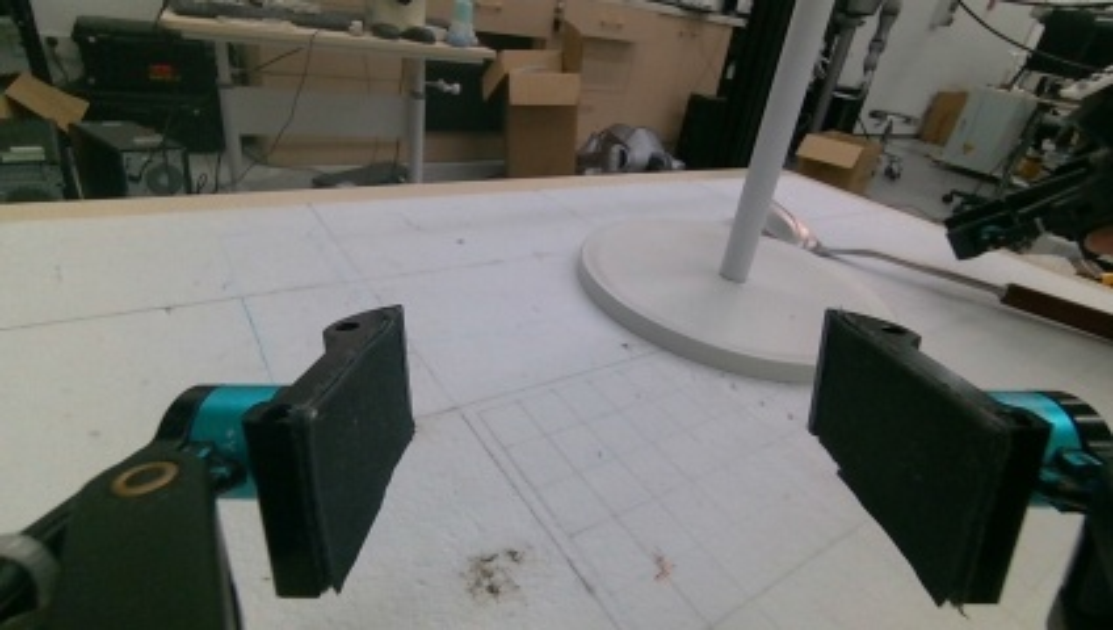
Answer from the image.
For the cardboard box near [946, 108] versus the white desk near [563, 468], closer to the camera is the white desk.
